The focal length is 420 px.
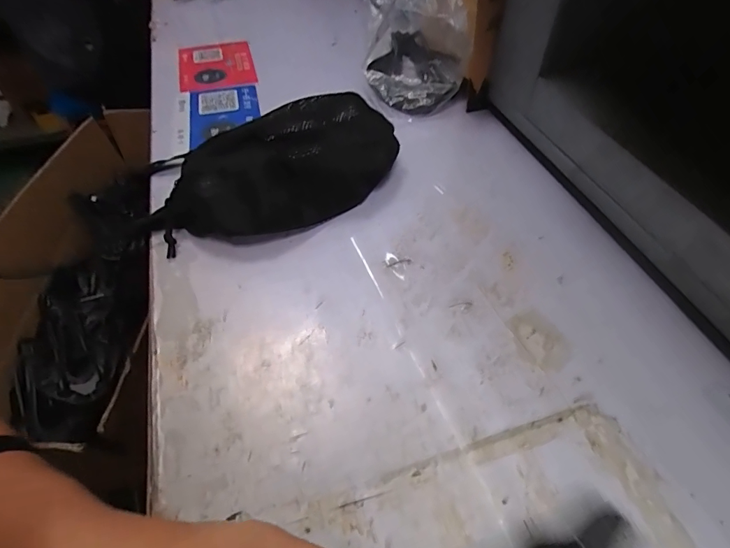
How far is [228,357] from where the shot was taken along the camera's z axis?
35.4cm

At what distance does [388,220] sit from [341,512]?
28.8 centimetres

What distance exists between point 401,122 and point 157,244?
0.347 m

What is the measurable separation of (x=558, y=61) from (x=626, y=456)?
0.394 m

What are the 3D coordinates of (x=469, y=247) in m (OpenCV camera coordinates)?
(0.109, -0.028, 0.436)

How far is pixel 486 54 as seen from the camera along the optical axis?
21.48 inches

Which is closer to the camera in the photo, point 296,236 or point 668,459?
point 668,459

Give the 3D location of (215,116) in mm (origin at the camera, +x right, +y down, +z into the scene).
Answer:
(-213, -224, 593)

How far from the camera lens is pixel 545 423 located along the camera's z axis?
1.054 feet

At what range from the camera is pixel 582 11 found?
414 mm

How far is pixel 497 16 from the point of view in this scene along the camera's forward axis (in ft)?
1.677

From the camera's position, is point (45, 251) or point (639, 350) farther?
point (45, 251)

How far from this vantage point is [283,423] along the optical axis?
0.321 m

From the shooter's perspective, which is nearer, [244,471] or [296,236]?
[244,471]

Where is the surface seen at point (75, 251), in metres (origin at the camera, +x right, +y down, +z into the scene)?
(-0.683, -0.053, 0.982)

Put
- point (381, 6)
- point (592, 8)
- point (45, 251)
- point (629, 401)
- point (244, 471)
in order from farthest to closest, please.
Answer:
point (45, 251) > point (381, 6) > point (592, 8) > point (629, 401) > point (244, 471)

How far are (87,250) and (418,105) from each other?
2.780 feet

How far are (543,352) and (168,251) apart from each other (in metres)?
0.374

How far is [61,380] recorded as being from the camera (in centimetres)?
76.9

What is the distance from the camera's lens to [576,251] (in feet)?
1.409

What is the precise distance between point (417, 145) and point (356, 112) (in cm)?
9.5

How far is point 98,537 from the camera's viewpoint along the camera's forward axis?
0.676 ft

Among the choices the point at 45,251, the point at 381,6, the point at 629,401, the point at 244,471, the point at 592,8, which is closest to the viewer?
the point at 244,471
